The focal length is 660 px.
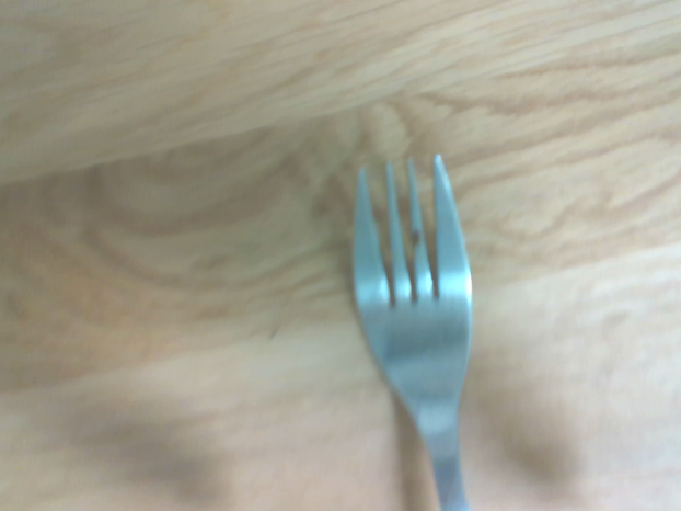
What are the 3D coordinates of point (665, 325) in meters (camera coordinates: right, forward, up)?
(0.080, 0.166, -0.017)

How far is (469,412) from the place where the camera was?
16.6 centimetres

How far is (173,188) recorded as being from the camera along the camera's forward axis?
0.167 metres

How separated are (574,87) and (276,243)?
84 millimetres

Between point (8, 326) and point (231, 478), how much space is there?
68 millimetres

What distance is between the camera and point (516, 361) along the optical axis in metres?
0.166

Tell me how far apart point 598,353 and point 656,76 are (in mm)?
70

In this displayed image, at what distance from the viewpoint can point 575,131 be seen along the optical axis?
0.544 feet

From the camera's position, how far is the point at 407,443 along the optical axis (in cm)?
16.6

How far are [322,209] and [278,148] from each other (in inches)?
0.75

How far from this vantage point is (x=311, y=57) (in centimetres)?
16.7

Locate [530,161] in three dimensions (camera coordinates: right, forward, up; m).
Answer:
(0.047, 0.166, 0.023)

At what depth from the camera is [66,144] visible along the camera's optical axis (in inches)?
6.59

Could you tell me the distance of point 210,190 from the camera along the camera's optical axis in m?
0.167

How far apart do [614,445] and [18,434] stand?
14.8 cm

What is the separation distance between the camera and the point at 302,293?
0.546 feet

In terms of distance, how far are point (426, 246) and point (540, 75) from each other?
0.168 feet

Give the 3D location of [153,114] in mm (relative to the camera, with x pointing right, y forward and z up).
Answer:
(-47, 167, 35)
